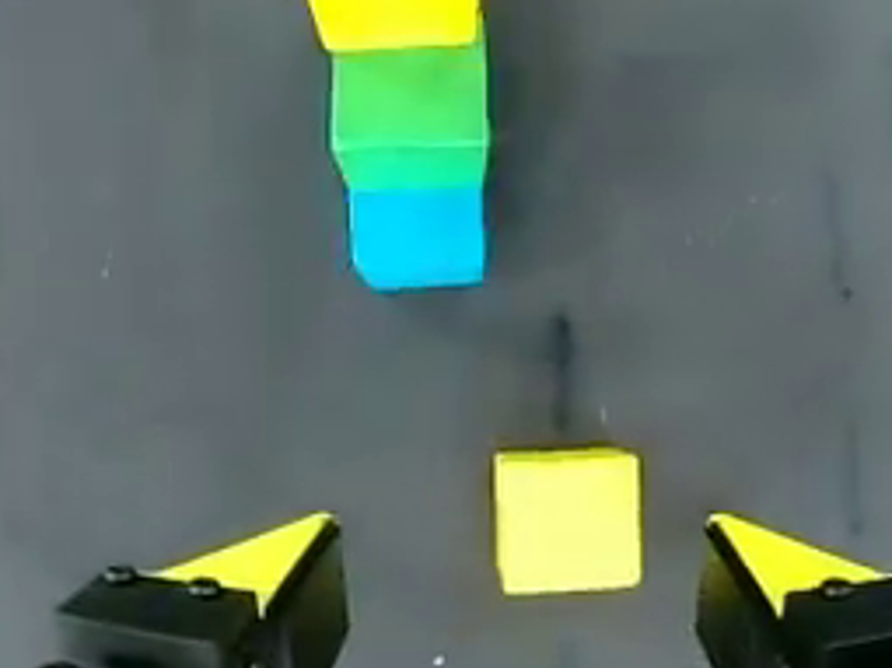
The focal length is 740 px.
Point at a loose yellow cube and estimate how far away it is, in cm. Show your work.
Pixel: (568, 522)
Endpoints: (494, 521), (641, 521)
Apparent span = 641 - 494 = 147 px
Real span ≈ 3.2 cm
Depth = focal length · real span / apparent span = 740 · 3.2 / 147 = 16.1 cm
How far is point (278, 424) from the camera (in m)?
0.180
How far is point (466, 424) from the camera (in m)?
0.185
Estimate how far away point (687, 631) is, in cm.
17.9
